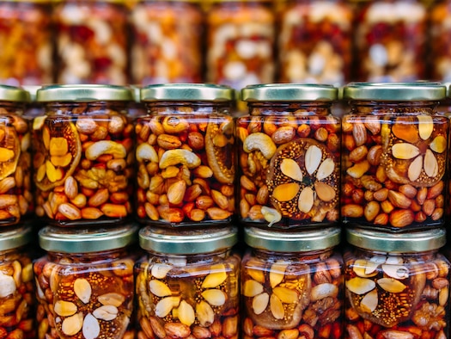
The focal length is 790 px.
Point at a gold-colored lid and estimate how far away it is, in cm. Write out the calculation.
Position in the image: (87, 238)
Opposite edges: (39, 241), (137, 237)
Apparent span = sqrt((137 - 39)^2 + (241 - 237)^2) = 98 px
Physical span ≈ 6.5 cm
Distance from the camera = focal length * physical span / apparent span = 790 * 6.5 / 98 = 52.4 cm
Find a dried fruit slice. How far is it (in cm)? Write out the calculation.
Position in the image: (302, 179)
Opposite edges: (301, 219), (305, 138)
Apparent span = sqrt((305 - 301)^2 + (219 - 138)^2) = 81 px
Physical span ≈ 5.3 cm
Distance from the camera = focal length * physical span / apparent span = 790 * 5.3 / 81 = 51.7 cm
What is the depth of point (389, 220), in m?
0.515
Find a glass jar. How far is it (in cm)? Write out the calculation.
Position in the image: (394, 157)
Opposite edges: (393, 229), (396, 84)
Apparent span = sqrt((396 - 393)^2 + (229 - 84)^2) = 145 px
Physical span ≈ 9.4 cm
Distance from the camera = focal length * physical span / apparent span = 790 * 9.4 / 145 = 51.2 cm
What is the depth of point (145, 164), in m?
0.526
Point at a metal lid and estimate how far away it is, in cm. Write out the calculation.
Position in the image: (397, 240)
Opposite edges: (347, 239), (445, 241)
Apparent span = sqrt((445 - 347)^2 + (241 - 239)^2) = 98 px
Physical span ≈ 6.4 cm
Distance from the camera = focal length * physical span / apparent span = 790 * 6.4 / 98 = 51.6 cm
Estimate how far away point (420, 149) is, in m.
0.505
